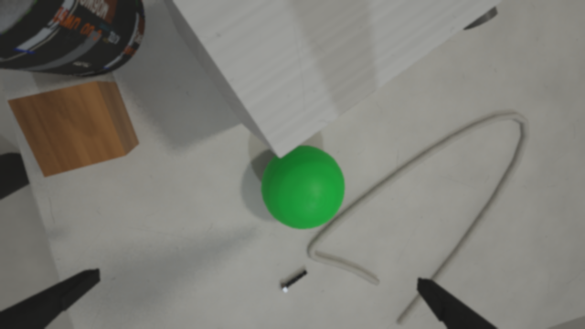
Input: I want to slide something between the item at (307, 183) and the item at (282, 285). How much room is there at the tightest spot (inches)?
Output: around 2.0 in
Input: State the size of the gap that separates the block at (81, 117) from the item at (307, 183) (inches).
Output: around 2.9 in
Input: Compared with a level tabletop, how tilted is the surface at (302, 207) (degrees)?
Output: around 21°
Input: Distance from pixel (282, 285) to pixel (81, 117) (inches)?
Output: around 6.6 in
